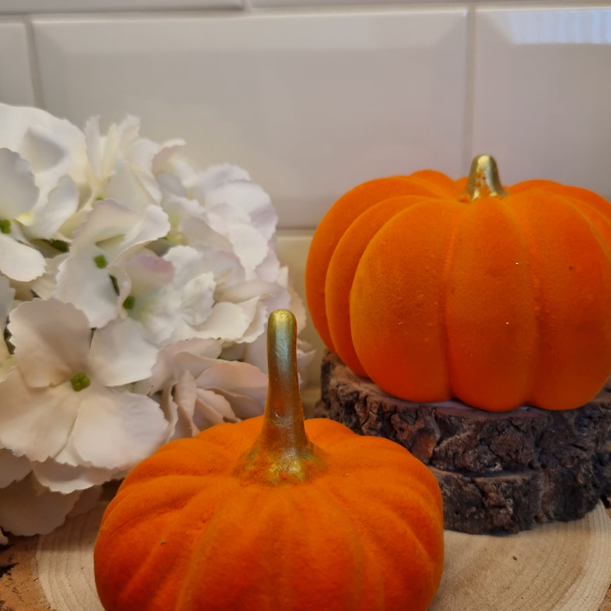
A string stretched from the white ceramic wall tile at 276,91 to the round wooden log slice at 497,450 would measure 19 cm.
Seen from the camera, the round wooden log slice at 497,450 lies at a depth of 33 cm.
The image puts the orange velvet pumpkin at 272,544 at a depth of 26 cm.
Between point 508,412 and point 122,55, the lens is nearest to point 508,412.
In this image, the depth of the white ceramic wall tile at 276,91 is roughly 42 cm.
